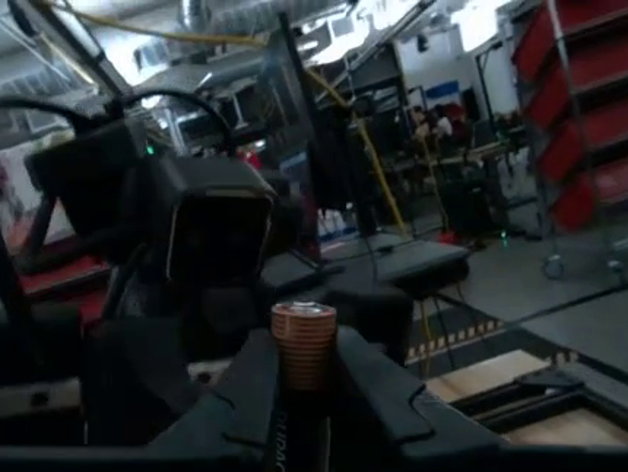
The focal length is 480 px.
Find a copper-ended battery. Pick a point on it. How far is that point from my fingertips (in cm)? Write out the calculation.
Where the fingertips would meet: pixel (291, 347), depth ≈ 10.9 cm
Copper-ended battery: pixel (304, 320), depth ≈ 9.5 cm
Ahead = object depth - fingertip depth = 9.5 - 10.9 = -1.4 cm
Right of the fingertips ≈ 0.1 cm
Down from the fingertips ≈ -0.8 cm
Straight-line distance = sqrt(ahead^2 + right^2 + down^2) = sqrt((-1.4)^2 + 0.1^2 + (-0.8)^2) = 1.6 cm
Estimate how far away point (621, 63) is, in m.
2.80
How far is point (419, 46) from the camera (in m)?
4.88
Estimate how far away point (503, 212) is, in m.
4.33
